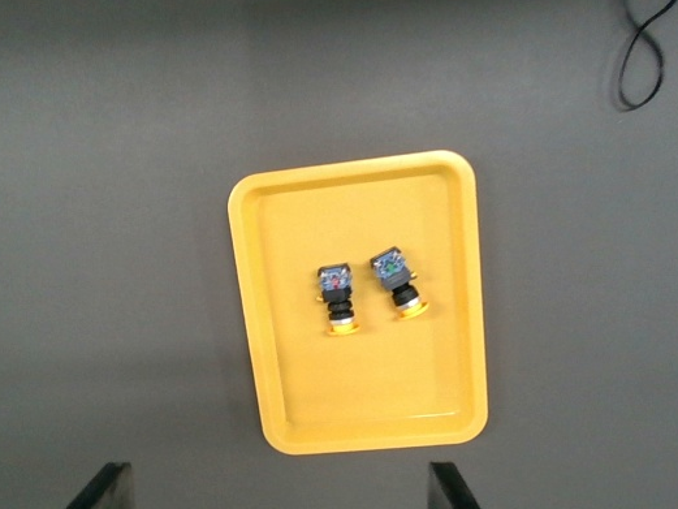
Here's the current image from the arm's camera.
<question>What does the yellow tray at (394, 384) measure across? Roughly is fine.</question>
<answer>about 0.26 m</answer>
